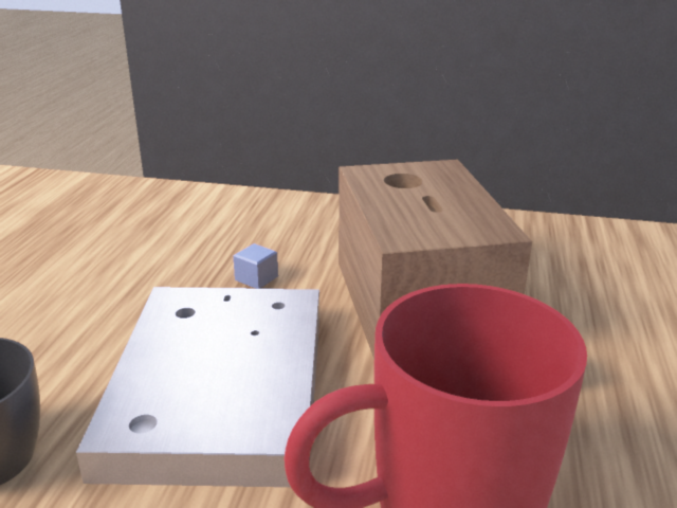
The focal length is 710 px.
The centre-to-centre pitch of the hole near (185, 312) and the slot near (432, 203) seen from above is 15 centimeters.
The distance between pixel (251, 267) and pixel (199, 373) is 12 centimeters.
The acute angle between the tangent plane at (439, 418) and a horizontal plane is 90 deg.
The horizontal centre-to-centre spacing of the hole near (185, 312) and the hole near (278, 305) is 6 centimeters.
